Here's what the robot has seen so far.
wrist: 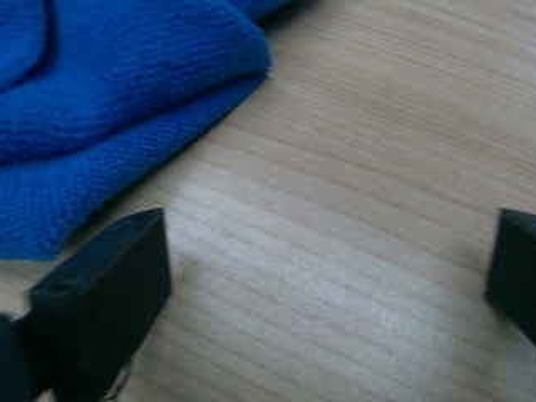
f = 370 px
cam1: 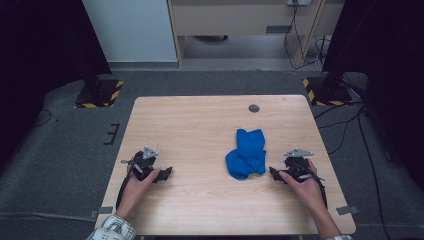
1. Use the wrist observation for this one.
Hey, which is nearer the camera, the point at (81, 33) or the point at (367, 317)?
point at (367, 317)
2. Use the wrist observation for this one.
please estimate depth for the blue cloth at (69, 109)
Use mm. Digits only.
110
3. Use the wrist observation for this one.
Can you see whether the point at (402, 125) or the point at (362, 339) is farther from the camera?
point at (402, 125)
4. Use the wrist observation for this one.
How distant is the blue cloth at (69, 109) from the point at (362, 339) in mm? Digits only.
104
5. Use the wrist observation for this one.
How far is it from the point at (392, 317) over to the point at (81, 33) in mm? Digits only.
125
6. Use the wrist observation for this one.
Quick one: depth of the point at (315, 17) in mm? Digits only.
148
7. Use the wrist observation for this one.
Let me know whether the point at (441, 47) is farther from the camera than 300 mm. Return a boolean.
False
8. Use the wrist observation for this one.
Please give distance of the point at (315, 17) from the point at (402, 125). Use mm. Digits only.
62
